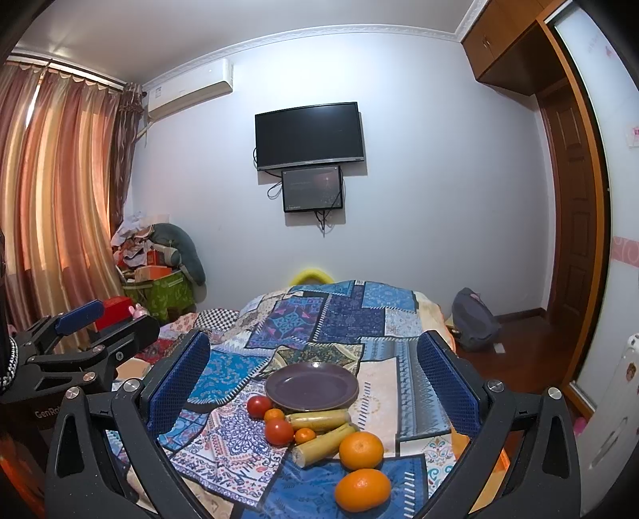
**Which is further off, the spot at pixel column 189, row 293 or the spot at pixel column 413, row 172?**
spot at pixel column 189, row 293

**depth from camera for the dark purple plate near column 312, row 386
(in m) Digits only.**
0.49

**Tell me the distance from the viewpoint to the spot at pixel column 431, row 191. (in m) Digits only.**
1.51

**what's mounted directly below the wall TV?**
A smaller dark rectangular panel is mounted right under the TV.

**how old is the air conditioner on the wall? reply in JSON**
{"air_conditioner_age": null, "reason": "age can't be determined from the photo"}

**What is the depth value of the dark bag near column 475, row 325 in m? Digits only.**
1.37

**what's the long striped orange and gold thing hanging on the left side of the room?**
It's a curtain.

